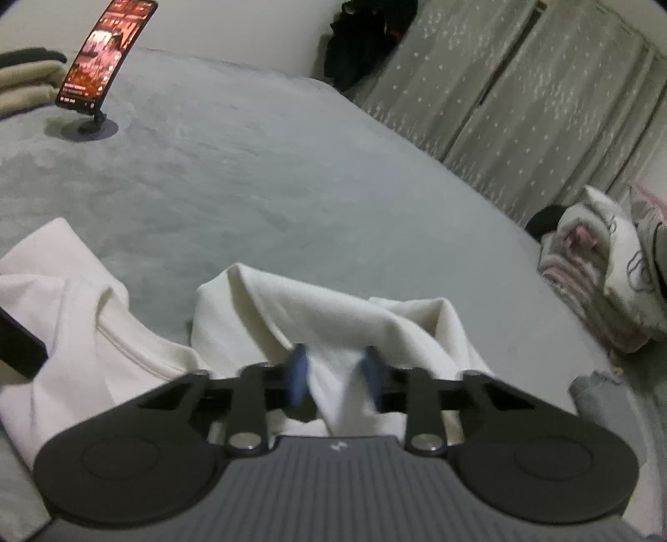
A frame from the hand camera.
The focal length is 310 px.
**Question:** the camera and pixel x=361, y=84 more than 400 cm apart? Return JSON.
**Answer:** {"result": false}

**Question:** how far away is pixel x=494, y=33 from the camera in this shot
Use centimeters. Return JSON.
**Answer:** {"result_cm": 157.2}

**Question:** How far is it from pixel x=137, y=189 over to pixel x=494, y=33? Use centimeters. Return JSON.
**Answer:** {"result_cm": 260.9}

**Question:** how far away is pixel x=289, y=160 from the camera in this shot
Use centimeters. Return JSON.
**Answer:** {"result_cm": 45.9}

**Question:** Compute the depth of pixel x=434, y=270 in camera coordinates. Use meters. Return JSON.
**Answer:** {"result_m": 0.414}

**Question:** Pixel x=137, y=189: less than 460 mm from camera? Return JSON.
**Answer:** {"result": true}

